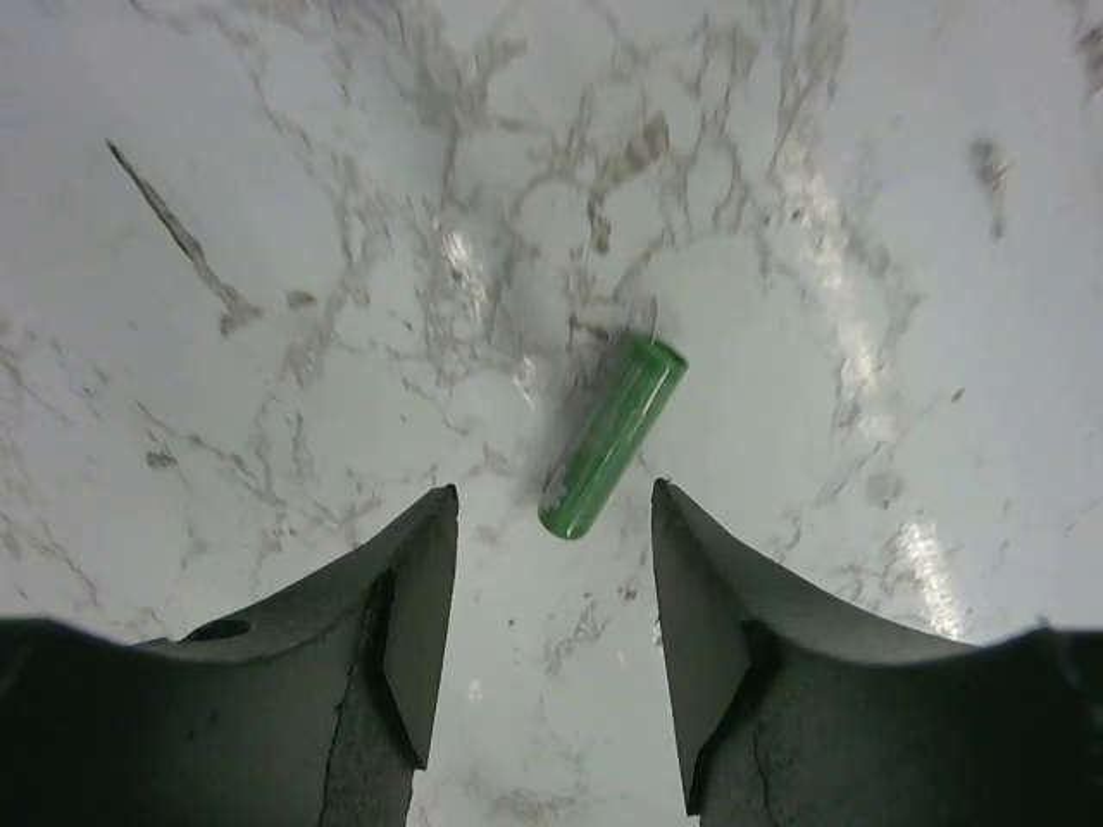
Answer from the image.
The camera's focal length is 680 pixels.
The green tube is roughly 1.7 centimeters across.
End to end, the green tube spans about 6.8 centimeters.
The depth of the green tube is 19.5 centimeters.
